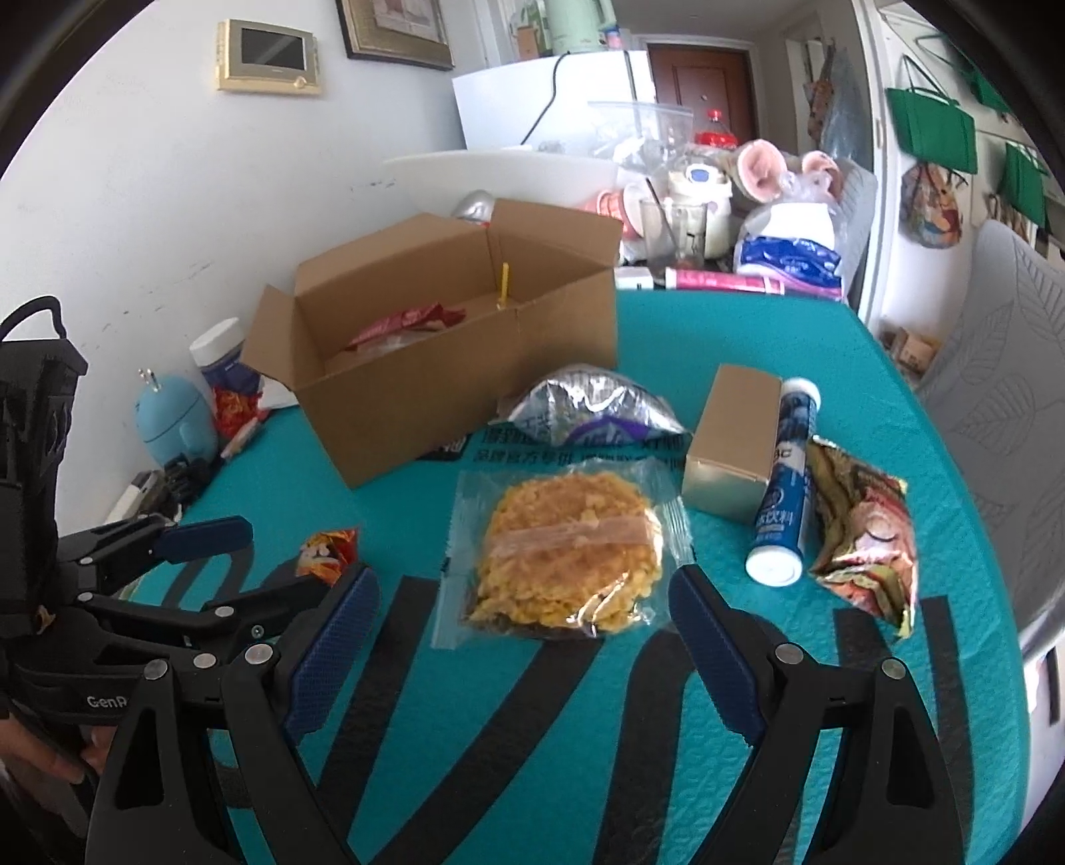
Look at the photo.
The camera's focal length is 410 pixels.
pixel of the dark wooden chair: not found
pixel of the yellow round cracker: (566,553)
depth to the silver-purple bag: 237 mm
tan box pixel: (733,440)
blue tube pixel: (786,480)
